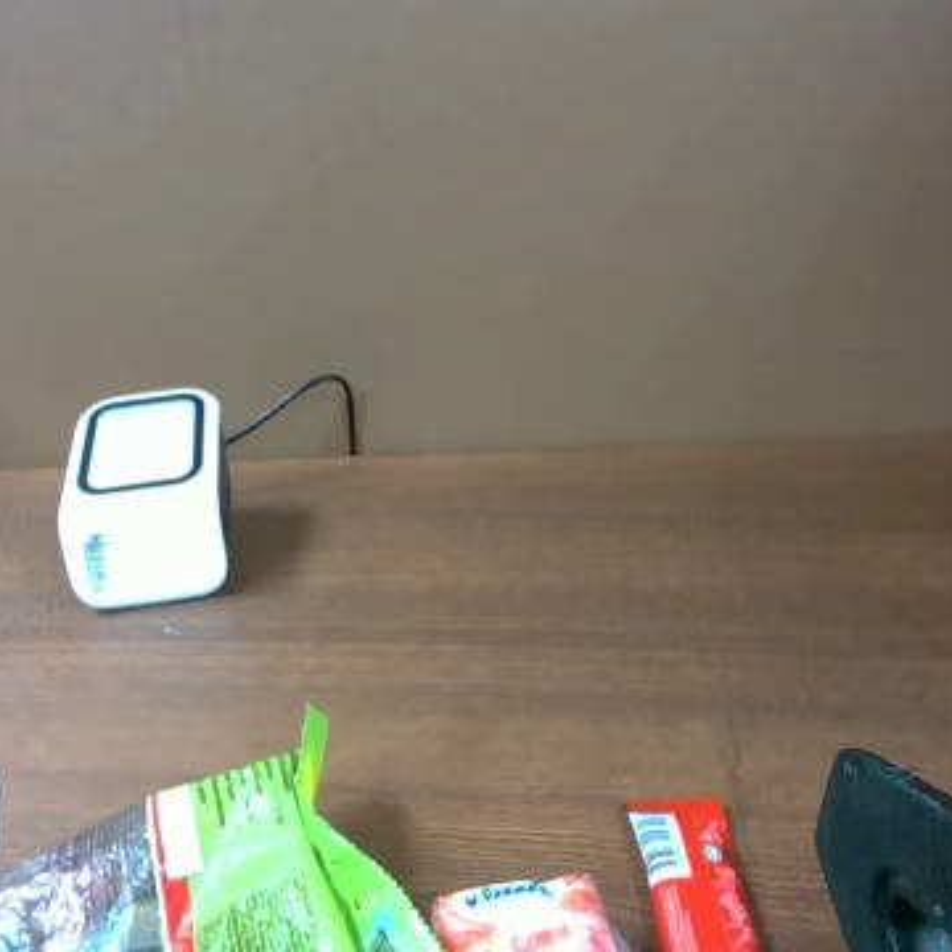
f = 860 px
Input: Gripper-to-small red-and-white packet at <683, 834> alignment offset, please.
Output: Right 9.7 cm / down 17.1 cm.
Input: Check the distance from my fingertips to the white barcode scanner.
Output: Roughly 40.3 cm.
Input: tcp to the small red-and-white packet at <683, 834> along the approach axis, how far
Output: Roughly 15.1 cm.
